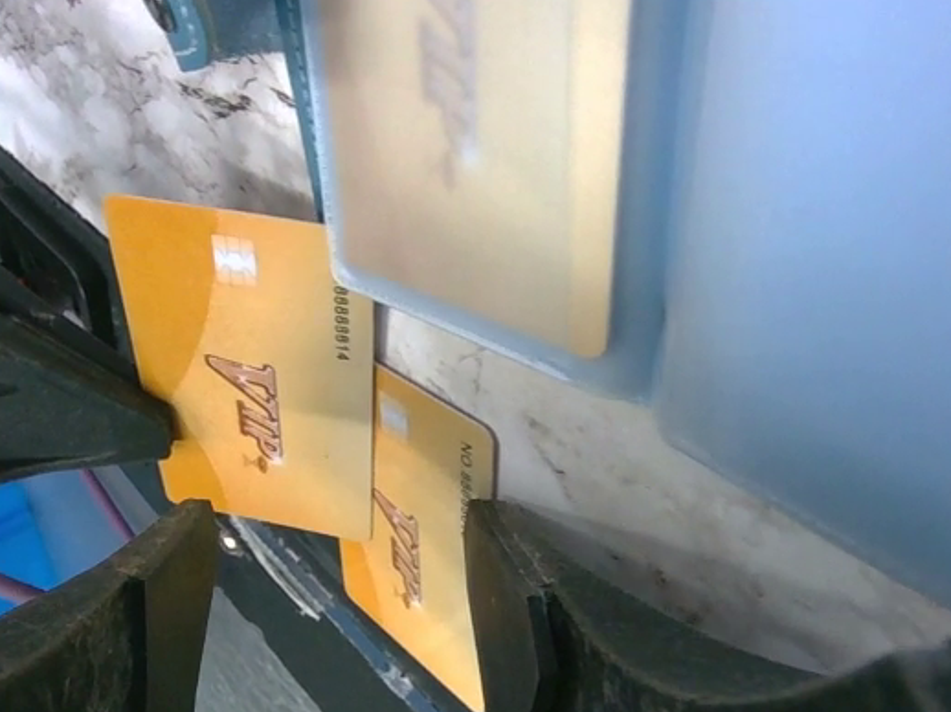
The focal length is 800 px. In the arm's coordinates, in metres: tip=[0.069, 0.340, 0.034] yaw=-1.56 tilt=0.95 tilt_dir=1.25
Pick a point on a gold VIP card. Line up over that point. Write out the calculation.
Gold VIP card: at (472, 59)
Going straight down, the gripper lands at: (430, 471)
Offset right in the picture ≈ 0.016 m
Offset up in the picture ≈ 0.081 m
Picture right, in the arm's axes = (cos(yaw), sin(yaw)) = (cos(-1.56), sin(-1.56)) = (0.011, -1.000)
Picture up, in the arm's axes = (-sin(yaw), cos(yaw)) = (1.000, 0.011)
Move = offset right × picture right + offset up × picture up = 0.016 × (0.011, -1.000) + 0.081 × (1.000, 0.011) = (0.081, -0.015) m
New position = tip + move = (0.069, 0.340) + (0.081, -0.015) = (0.150, 0.325) m
Distance to move = √(0.081² + (-0.015)²) = 0.082 m
Already lined up (within 0.02 m)? 0.082 ≥ 0.02, so no
